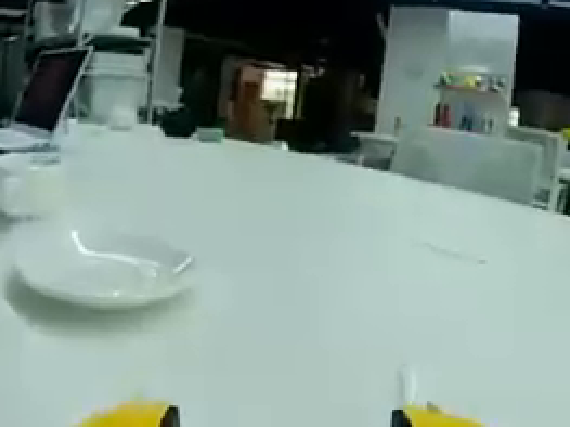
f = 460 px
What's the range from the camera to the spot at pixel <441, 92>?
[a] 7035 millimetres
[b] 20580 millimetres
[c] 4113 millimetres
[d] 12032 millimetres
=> [c]
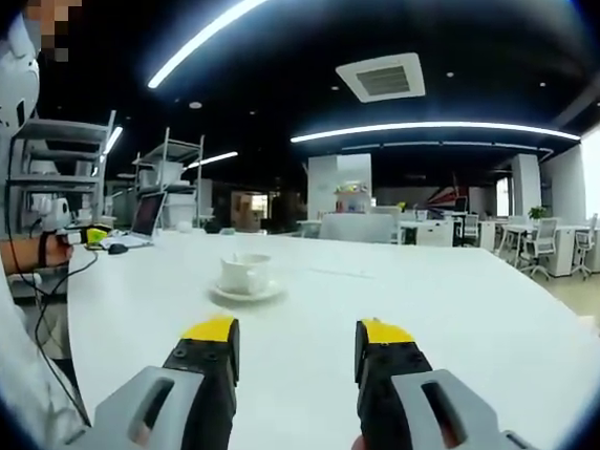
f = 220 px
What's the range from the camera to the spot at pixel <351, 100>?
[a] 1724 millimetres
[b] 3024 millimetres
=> [b]
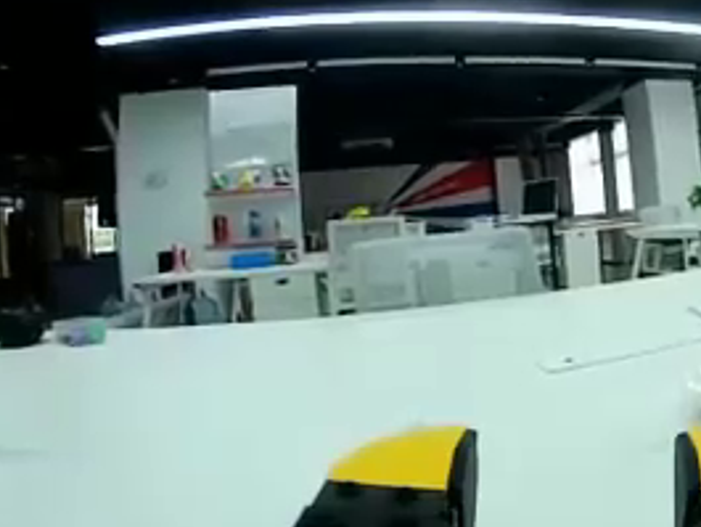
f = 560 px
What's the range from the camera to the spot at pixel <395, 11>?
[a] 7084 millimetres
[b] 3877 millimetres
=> [b]
